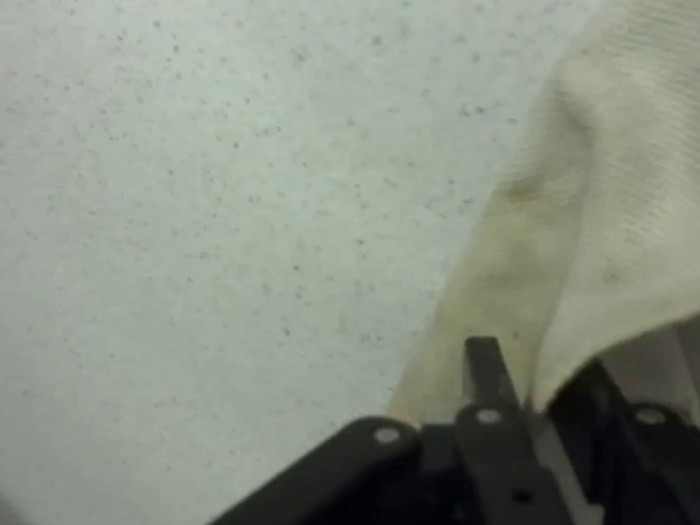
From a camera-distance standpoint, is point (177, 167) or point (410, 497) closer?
point (410, 497)

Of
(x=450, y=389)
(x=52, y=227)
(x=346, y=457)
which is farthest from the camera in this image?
(x=52, y=227)

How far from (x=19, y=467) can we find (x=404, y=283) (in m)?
0.293

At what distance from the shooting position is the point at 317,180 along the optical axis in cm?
23.3

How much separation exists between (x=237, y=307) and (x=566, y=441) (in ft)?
0.504

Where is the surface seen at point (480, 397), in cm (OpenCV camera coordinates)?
(2.5, 2.6, 13.6)

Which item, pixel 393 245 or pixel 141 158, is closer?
pixel 393 245

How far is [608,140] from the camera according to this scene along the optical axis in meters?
0.151

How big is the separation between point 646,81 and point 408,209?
0.087 meters

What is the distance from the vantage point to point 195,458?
1.070 ft

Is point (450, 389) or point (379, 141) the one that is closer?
point (450, 389)

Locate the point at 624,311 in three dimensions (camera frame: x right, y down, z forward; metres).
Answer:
(0.054, 0.010, 0.138)

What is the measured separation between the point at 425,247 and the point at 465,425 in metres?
0.104

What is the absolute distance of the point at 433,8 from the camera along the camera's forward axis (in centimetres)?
19.4

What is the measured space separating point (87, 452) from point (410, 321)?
0.715ft

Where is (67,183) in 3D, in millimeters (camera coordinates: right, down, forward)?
(-112, -31, 295)

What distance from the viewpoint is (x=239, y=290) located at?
0.270 meters

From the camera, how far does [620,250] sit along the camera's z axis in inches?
5.65

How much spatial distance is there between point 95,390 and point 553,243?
24.6 centimetres

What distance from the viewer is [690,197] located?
0.139 metres

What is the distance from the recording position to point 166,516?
35.8 centimetres

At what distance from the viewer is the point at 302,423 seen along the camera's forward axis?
28.2 cm

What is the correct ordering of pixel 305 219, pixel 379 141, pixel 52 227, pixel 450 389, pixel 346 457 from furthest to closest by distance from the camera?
pixel 52 227, pixel 305 219, pixel 379 141, pixel 450 389, pixel 346 457
